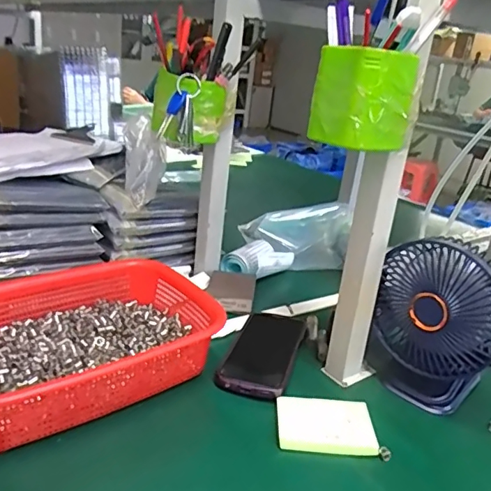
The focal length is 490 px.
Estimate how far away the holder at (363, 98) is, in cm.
44.1
